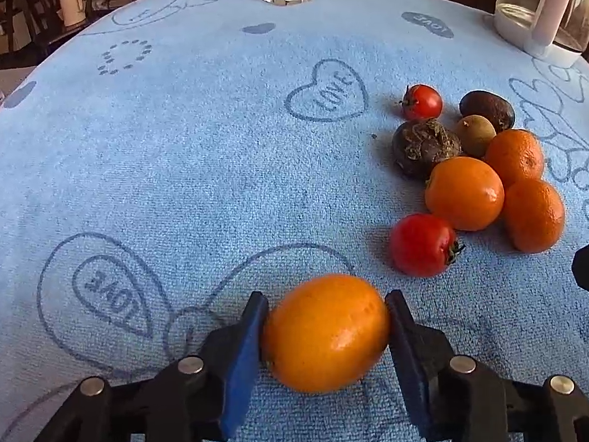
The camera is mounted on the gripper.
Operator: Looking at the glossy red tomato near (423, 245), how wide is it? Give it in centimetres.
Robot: Around 2.9 cm, I'd say.
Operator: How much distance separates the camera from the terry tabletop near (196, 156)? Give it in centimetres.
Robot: 18.0 cm or so.
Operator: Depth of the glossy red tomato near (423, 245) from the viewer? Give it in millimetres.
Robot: The camera is 137 mm from the glossy red tomato near (423, 245).
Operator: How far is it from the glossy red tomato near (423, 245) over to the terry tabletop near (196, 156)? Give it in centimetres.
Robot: Close to 12.8 cm.
